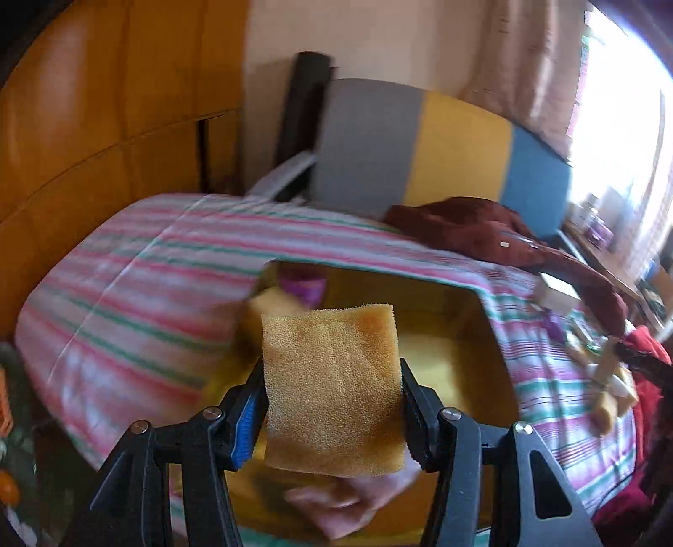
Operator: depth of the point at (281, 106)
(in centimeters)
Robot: 102.4 centimeters
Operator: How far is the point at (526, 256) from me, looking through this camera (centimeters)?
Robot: 43.8 centimeters
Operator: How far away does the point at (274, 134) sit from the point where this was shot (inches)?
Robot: 44.6 inches
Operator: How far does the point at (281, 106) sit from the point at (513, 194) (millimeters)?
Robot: 1135 millimeters
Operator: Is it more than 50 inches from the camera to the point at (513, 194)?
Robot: no
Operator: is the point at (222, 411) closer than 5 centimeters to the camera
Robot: no
